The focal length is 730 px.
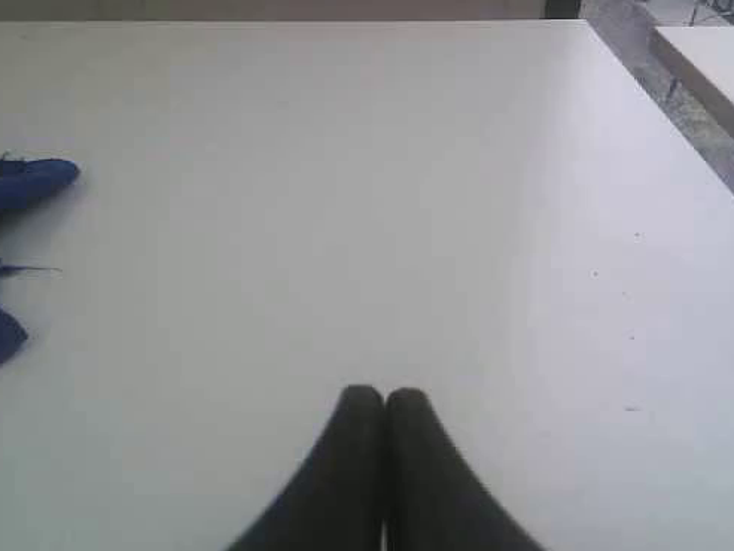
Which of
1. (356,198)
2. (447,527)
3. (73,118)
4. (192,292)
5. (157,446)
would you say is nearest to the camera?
(447,527)

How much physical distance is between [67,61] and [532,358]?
0.48 m

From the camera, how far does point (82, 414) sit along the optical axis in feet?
1.03

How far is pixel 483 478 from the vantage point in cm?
28.8

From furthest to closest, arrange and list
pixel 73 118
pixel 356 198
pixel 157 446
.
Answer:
pixel 73 118, pixel 356 198, pixel 157 446

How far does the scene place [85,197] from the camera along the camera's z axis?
44.9 centimetres

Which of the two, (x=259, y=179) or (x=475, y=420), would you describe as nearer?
(x=475, y=420)

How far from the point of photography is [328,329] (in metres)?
0.36

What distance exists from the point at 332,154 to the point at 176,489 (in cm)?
27.0

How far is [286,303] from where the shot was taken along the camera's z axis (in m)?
0.37

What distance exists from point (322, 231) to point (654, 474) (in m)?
0.22

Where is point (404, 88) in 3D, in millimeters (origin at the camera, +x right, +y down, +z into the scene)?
(30, -150, 581)

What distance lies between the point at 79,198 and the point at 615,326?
31.6 cm

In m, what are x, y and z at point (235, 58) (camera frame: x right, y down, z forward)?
(-0.112, -0.186, 0.626)

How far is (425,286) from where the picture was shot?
38.2 cm

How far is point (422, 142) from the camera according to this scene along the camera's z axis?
50.9 centimetres

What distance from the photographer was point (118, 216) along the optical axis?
0.43m

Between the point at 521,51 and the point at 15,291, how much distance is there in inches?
18.10

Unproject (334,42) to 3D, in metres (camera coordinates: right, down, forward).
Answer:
(-0.030, -0.211, 0.659)

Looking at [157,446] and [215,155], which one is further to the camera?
[215,155]

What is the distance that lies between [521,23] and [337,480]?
2.255 ft

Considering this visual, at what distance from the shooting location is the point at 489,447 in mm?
300

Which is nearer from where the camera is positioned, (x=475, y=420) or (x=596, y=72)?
(x=475, y=420)
